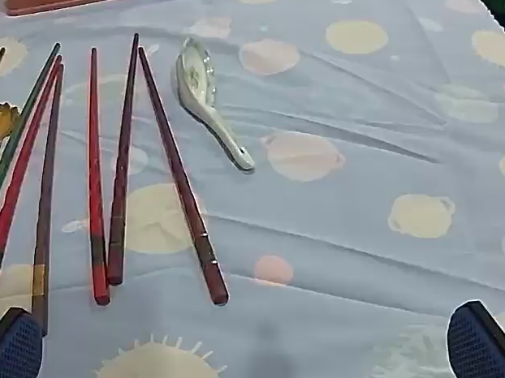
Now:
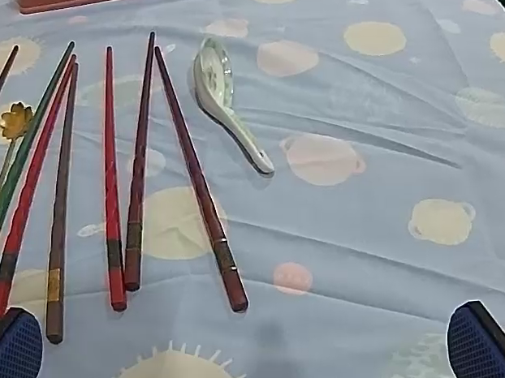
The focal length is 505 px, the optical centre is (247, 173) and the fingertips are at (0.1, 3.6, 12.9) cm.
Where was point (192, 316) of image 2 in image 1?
[173, 309]
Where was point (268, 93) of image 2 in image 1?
[250, 91]
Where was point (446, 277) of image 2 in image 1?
[427, 270]
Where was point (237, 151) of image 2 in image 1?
[218, 149]
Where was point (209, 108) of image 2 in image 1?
[191, 106]
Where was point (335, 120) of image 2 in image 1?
[316, 117]
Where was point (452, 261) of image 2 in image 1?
[432, 254]
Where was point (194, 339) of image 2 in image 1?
[176, 331]
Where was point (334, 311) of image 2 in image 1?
[315, 304]
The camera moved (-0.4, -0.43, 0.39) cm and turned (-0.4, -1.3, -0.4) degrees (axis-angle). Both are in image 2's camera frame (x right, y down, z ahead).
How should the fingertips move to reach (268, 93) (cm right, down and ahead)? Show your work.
Same point in image 1: (250, 91)
Lens distortion: small
With the camera's turn undone = (250, 91) rotated by (0.4, 1.3, 0.4) degrees = (262, 87)
Shift in x = 262 - 268 = -6 px, too small to triangulate
Depth by eye ≈ 35.1 cm
Right of the camera = (x - centre x) · depth / focal length = (268 - 247) · 35.1 / 505 = 1.5 cm
Down from the camera = (y - centre y) · depth / focal length = (93 - 173) · 35.1 / 505 = -5.6 cm
Offset = (right, down, depth) - fingertips = (1.5, -5.6, 35.1) - (0.1, 3.6, 12.9) = (1.4, -9.2, 22.2) cm
Between the fingers? no
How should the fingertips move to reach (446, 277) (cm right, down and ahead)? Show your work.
Same point in image 1: (427, 270)
Lens distortion: too large to triangulate
Depth by eye ≈ 24.4 cm
Right of the camera ≈ 10.4 cm
Down from the camera ≈ 5.4 cm
Offset = (right, down, depth) - fingertips = (10.4, 5.4, 24.4) - (0.1, 3.6, 12.9) = (10.3, 1.8, 11.5) cm
Between the fingers? no
